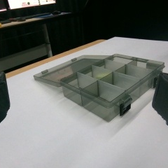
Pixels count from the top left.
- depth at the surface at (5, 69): 1.693m.
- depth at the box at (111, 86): 0.284m.
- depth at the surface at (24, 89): 0.385m.
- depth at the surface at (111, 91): 0.288m.
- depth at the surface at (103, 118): 0.267m.
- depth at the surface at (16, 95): 0.360m.
